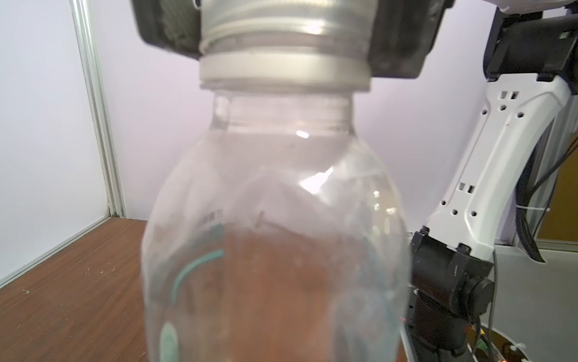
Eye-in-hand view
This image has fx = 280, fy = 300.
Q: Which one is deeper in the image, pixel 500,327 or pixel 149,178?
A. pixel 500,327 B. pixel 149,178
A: B. pixel 149,178
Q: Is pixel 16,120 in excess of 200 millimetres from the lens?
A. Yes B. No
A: A. Yes
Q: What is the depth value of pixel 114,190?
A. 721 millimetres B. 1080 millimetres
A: A. 721 millimetres
